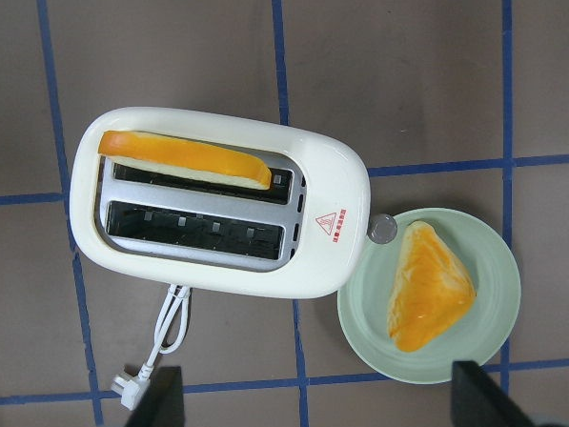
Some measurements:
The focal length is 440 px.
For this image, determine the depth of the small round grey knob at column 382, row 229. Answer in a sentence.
From the lens, the small round grey knob at column 382, row 229 is about 34.7 centimetres away.
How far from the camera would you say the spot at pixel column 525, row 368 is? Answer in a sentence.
The z-distance from the camera to the spot at pixel column 525, row 368 is 52.0 centimetres.
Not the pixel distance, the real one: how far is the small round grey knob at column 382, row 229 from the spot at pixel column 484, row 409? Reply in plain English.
Straight-line distance, the small round grey knob at column 382, row 229 to the spot at pixel column 484, row 409: 23.0 centimetres.
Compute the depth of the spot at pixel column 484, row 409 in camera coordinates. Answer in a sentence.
Looking through the camera, the spot at pixel column 484, row 409 is about 12.2 centimetres away.
